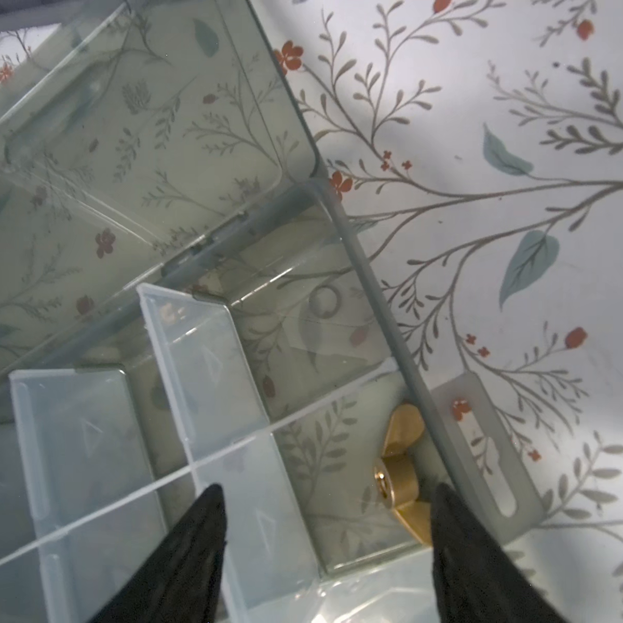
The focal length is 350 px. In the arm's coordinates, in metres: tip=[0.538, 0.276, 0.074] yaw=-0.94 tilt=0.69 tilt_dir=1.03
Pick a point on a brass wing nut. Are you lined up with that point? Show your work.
Brass wing nut: at (396, 474)
Where the gripper would land if lowered vertically: (374, 457)
Error right in the picture ≈ 0.012 m
Error up in the picture ≈ -0.002 m
Picture right, in the arm's axes = (cos(yaw), sin(yaw)) = (cos(-0.94), sin(-0.94)) = (0.590, -0.808)
Picture up, in the arm's axes = (-sin(yaw), cos(yaw)) = (0.808, 0.590)
Move = error right × picture right + error up × picture up = 0.012 × (0.590, -0.808) + (-0.002) × (0.808, 0.590) = (0.005, -0.011) m
Target = tip + move = (0.538, 0.276) + (0.005, -0.011) = (0.543, 0.265) m
Distance to move = √(0.005² + (-0.011)²) = 0.012 m
Lined up (within 0.02 m)? 0.012 < 0.02, so yes
